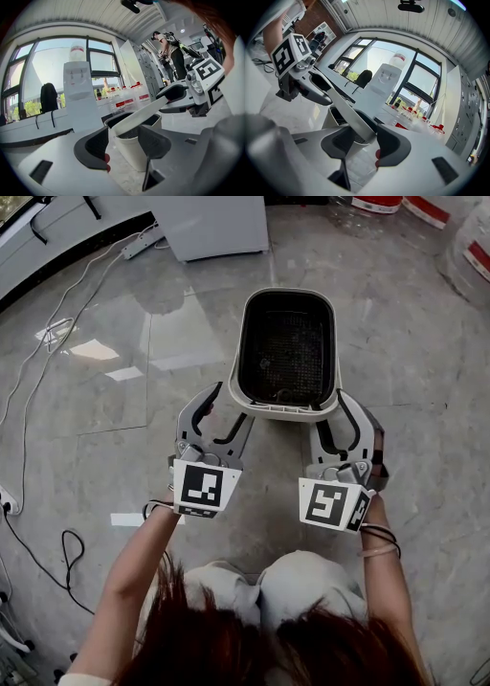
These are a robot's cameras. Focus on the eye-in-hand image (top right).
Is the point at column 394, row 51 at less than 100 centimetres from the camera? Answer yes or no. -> no
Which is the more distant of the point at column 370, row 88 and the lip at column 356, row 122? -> I'd go with the point at column 370, row 88.
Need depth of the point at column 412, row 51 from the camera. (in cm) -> I'd say 130.5 centimetres.
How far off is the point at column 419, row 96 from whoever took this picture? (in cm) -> It's roughly 104.9 centimetres from the lens.
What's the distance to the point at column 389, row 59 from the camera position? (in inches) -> About 58.6 inches.
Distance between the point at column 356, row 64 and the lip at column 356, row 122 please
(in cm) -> Best guess: 204.1 centimetres.
